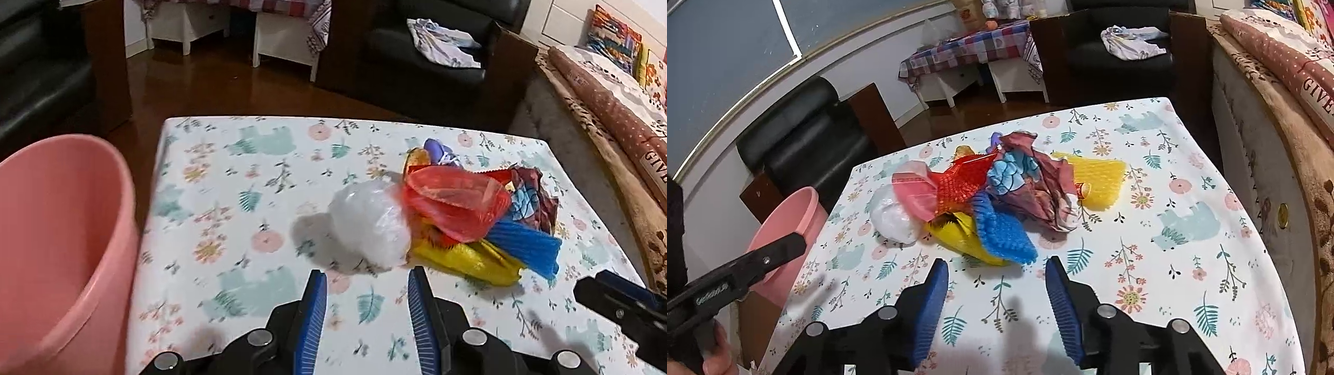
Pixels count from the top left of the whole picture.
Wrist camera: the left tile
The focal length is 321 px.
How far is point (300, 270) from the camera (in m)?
0.215
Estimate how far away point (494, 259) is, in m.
0.231
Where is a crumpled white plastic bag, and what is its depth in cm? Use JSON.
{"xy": [371, 229], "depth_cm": 20.5}
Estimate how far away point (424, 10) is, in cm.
146.2
